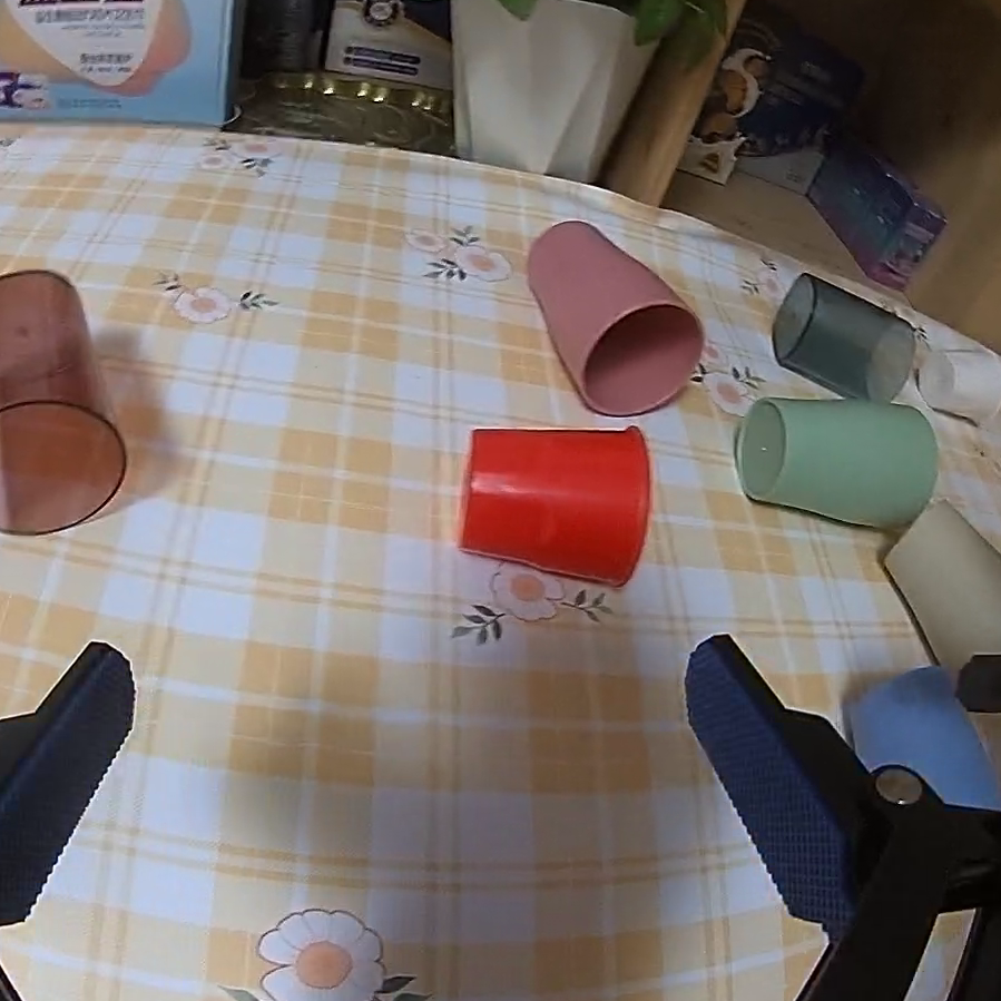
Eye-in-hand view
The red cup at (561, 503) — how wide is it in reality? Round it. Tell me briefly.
Measured across, the red cup at (561, 503) comes to 0.07 m.
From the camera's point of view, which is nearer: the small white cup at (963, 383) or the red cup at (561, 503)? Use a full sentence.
Checking the small white cup at (963, 383) against the red cup at (561, 503), the one with less depth is the red cup.
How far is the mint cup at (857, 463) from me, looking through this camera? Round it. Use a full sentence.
Judging by eye, the mint cup at (857, 463) is 0.30 m from the camera.
